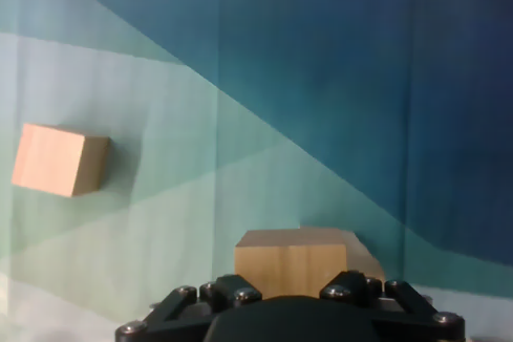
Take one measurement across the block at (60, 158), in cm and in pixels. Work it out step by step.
Real size ≈ 6.1 cm
Edges: (54, 193), (66, 129)
Size in pixels = √((66 − 54)² + (193 − 129)²) = 65 px
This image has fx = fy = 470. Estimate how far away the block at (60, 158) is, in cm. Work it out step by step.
Distance from the camera = focal length × real size / size in pixels = 470 × 6.1 / 65 = 44.1 cm
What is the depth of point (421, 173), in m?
0.51
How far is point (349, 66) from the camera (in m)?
0.51
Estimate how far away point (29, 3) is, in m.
0.51
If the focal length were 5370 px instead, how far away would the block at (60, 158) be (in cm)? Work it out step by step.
Distance from the camera = focal length × real size / size in pixels = 5370 × 6.1 / 65 = 504.0 cm
